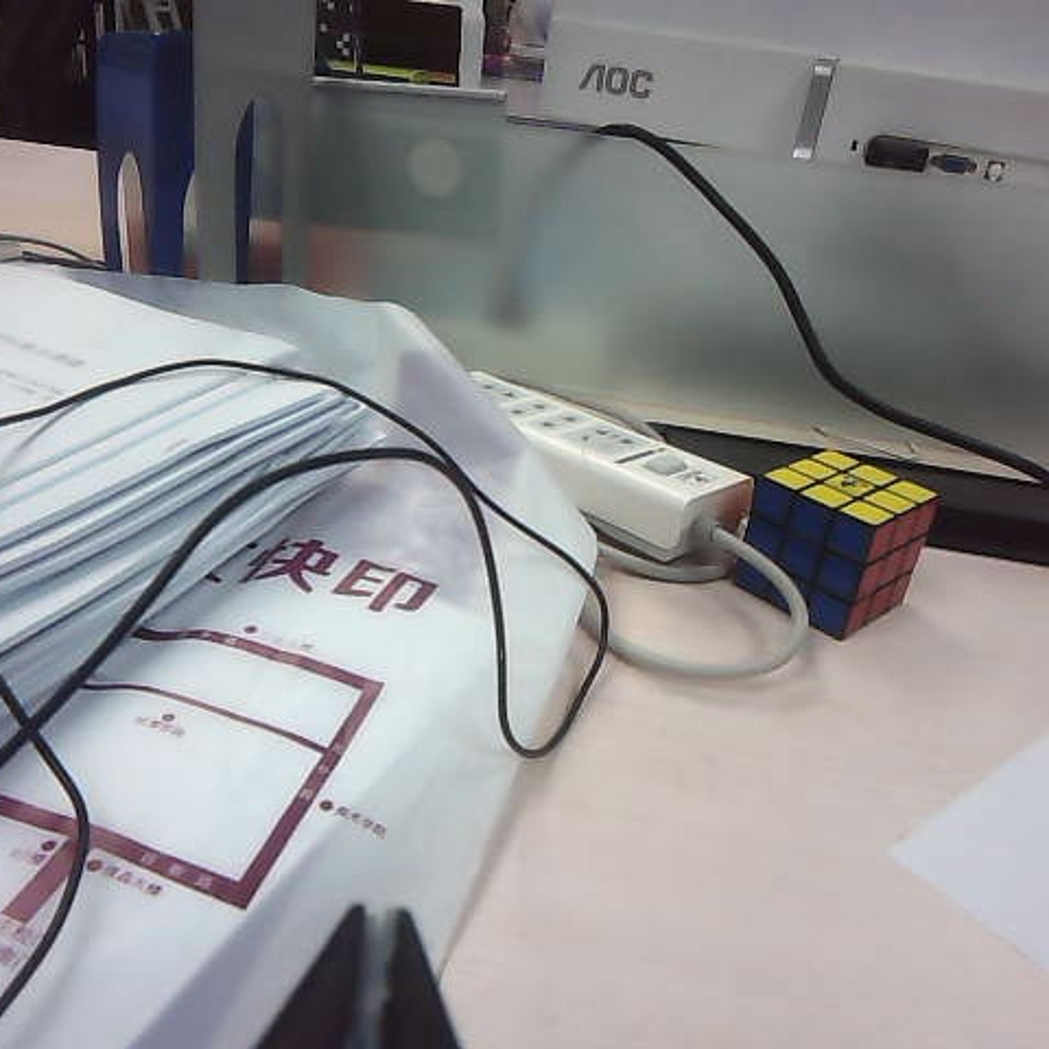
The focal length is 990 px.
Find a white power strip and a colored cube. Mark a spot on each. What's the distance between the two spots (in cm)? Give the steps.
White power strip: at (658, 497), depth ≈ 45.0 cm
Colored cube: at (842, 523), depth ≈ 41.6 cm
Offset in the image plane ≈ 7.1 cm
Depth offset = 45.0 − 41.6 = 3.4 cm
Straight-line distance = √(offset in the image plane² + depth offset²) = √(7.1² + 3.4²) = 7.9 cm
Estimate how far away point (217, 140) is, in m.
0.523
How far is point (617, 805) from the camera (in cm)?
33.2
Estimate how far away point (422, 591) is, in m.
0.380
